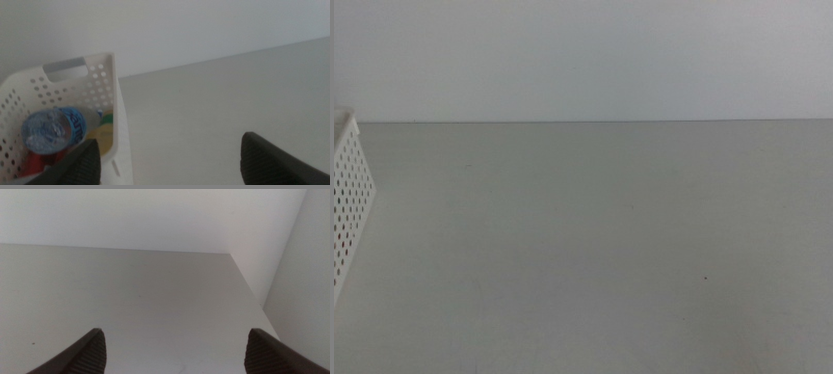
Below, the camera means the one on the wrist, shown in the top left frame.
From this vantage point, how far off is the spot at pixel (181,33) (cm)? Around 59 centimeters.
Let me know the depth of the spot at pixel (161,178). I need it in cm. I'd estimate 36 centimeters.
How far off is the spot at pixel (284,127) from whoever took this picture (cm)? It's roughly 41 centimeters from the lens.
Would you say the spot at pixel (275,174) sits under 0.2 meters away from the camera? Yes
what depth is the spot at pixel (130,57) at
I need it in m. It's 0.60 meters away.
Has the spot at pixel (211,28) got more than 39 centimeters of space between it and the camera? Yes
